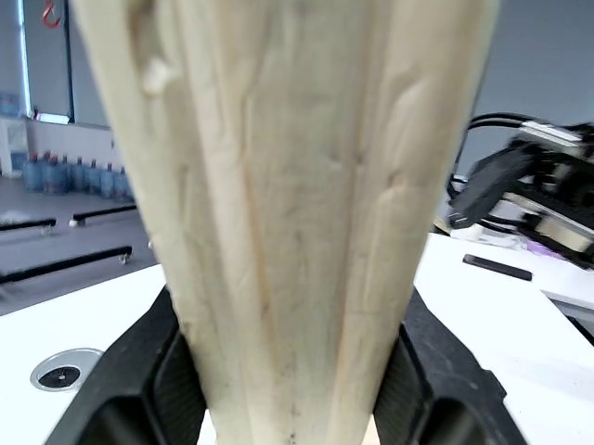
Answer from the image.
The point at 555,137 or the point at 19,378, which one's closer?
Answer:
The point at 555,137.
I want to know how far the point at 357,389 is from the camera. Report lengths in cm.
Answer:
Approx. 6.2 cm.
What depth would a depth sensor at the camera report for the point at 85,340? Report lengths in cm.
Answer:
Approx. 29.7 cm.
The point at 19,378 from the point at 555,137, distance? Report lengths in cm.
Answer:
Approx. 43.6 cm.
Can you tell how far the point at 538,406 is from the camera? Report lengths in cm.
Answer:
Approx. 30.7 cm.
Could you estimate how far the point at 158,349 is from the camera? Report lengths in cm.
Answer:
Approx. 5.3 cm.
